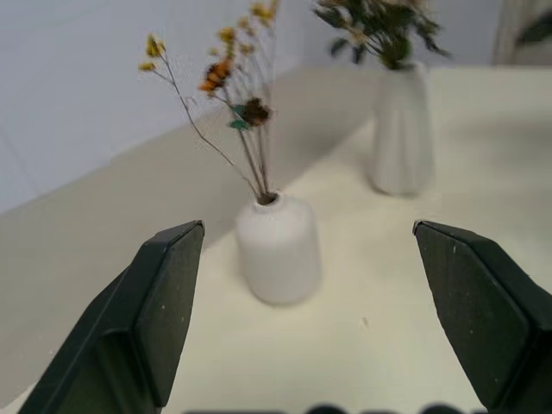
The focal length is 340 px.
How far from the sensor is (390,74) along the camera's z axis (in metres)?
0.349

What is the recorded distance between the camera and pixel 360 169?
0.474m

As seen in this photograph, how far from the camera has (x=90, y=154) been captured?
622 millimetres

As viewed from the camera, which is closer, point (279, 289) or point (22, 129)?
point (279, 289)

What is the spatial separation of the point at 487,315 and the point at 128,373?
0.238 ft

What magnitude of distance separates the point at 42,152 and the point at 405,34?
57.1cm

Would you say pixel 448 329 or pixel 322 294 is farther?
pixel 322 294

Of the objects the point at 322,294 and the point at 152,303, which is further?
the point at 322,294

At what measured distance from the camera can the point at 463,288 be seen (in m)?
0.079

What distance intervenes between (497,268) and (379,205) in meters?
0.339

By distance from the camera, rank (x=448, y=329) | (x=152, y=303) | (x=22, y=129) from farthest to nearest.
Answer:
(x=22, y=129)
(x=448, y=329)
(x=152, y=303)

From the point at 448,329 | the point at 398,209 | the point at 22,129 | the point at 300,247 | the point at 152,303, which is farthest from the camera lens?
the point at 22,129

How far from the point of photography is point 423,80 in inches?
13.53

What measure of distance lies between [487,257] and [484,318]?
0.013m

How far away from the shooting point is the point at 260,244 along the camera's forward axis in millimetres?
270

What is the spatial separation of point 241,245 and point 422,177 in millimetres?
240

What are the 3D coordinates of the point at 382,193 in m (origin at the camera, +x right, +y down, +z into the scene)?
(0.130, -0.019, 0.420)

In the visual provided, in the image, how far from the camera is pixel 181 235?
0.284 ft

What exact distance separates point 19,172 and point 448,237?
0.652 meters

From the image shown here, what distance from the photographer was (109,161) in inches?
25.75

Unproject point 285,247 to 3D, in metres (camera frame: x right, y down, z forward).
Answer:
(0.007, 0.031, 0.272)

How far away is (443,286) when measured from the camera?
3.50 inches

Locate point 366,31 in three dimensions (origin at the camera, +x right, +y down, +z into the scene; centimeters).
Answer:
(8.8, -17.4, 33.1)
